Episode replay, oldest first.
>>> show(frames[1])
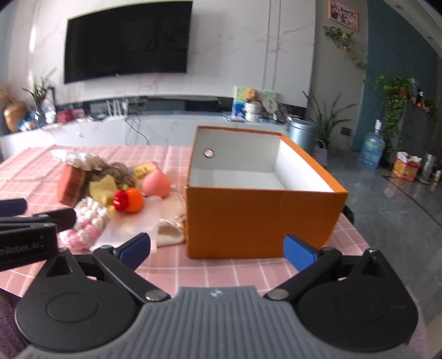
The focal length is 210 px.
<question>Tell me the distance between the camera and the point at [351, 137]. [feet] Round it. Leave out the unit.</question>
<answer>7</answer>
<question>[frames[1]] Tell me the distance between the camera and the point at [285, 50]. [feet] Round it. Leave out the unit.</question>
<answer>5</answer>
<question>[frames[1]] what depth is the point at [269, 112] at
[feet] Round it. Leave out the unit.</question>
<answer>6</answer>
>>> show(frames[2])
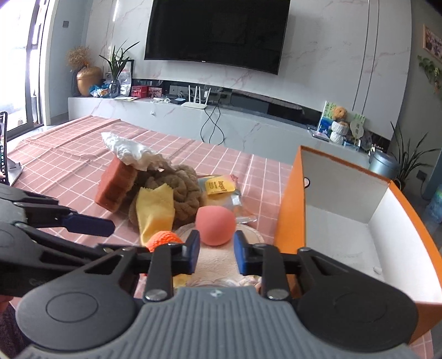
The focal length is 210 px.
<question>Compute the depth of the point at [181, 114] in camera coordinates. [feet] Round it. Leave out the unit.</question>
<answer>5</answer>
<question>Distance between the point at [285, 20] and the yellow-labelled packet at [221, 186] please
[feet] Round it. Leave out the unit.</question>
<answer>5</answer>
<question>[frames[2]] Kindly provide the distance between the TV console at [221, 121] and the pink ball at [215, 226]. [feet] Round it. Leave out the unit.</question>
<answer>4</answer>
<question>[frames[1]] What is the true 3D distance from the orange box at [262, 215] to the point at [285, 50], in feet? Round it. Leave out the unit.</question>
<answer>6</answer>
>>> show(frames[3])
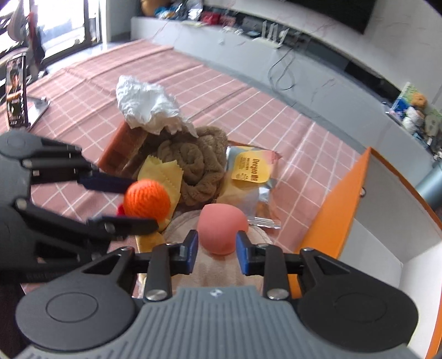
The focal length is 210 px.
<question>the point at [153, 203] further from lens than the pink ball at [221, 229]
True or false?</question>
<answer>false</answer>
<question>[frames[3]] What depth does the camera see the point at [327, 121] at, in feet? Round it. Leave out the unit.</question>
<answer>4</answer>
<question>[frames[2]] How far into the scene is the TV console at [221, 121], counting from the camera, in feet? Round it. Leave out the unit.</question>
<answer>5</answer>
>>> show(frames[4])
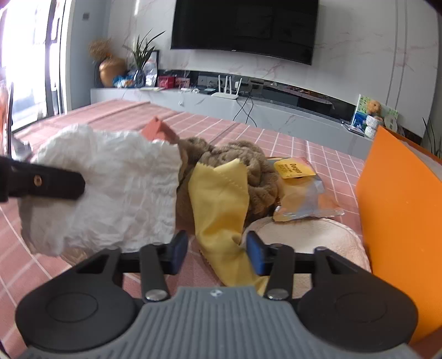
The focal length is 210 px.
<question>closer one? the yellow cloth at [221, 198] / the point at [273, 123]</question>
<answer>yellow cloth at [221, 198]</answer>
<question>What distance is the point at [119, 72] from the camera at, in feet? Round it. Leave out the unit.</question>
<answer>6</answer>
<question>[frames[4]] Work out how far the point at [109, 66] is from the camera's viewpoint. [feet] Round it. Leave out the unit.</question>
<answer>5</answer>
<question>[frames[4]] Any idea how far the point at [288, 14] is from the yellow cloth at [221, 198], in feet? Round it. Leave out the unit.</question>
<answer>5</answer>
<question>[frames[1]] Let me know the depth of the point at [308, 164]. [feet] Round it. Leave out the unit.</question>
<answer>1</answer>
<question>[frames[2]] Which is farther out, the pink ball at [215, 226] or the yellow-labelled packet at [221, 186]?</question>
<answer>yellow-labelled packet</answer>
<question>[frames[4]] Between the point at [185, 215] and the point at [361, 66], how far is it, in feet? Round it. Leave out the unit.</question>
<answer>6</answer>
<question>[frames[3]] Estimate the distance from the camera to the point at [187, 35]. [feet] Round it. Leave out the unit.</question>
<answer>5</answer>
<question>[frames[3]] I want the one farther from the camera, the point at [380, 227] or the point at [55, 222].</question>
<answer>point at [380, 227]</answer>
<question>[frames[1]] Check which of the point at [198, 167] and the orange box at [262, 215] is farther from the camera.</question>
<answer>point at [198, 167]</answer>
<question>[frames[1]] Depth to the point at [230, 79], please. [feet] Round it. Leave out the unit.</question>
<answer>5</answer>
